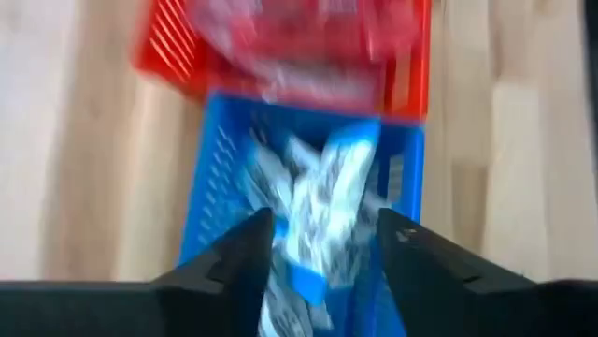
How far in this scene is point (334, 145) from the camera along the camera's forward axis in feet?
0.519

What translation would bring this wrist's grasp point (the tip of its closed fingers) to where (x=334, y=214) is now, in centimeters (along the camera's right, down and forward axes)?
(0.6, 0.1, 3.2)

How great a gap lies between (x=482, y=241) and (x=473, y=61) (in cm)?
14.2

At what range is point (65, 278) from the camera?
6.84 inches

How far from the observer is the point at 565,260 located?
0.231 meters

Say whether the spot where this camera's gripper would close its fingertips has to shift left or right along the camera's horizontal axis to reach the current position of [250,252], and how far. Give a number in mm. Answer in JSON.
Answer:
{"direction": "left", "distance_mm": 22}

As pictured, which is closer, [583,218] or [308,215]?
[308,215]

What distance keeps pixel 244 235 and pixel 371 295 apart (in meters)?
0.115

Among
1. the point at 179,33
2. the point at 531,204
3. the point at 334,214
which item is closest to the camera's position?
the point at 334,214

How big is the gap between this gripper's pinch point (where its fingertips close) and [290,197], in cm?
5.6

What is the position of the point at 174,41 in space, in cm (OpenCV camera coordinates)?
(-6.7, -6.8, 15.9)

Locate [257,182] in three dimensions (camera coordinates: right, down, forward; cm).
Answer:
(-2.4, 0.6, 17.1)

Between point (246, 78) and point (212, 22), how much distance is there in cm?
3.4

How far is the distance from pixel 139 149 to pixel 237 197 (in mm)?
74

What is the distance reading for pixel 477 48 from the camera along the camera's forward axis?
0.244m

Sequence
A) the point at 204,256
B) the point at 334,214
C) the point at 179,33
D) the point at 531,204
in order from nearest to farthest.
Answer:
the point at 204,256
the point at 334,214
the point at 179,33
the point at 531,204

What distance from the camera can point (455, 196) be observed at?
0.223 m

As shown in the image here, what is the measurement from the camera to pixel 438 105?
230 millimetres

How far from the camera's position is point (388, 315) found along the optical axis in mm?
153

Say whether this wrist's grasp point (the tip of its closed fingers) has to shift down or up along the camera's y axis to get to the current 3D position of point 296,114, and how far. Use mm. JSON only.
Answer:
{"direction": "up", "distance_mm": 49}

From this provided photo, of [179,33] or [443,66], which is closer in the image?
[179,33]

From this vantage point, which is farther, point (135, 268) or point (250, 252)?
point (135, 268)

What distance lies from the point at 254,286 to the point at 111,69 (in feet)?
0.610

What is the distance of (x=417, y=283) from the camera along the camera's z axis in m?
0.077

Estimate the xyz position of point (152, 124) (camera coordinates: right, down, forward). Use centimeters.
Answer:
(-9.5, -2.9, 19.3)

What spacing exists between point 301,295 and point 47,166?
169 millimetres

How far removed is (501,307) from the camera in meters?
0.050
